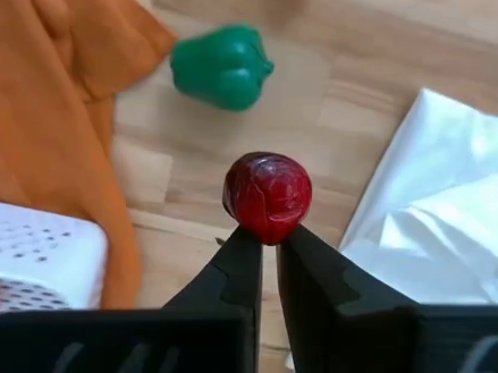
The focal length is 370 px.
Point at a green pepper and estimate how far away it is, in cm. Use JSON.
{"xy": [221, 67], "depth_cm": 19.5}
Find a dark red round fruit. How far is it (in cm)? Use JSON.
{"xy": [267, 195], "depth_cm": 9.2}
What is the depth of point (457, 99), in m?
0.245
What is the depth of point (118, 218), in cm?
24.3
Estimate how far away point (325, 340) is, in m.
0.061
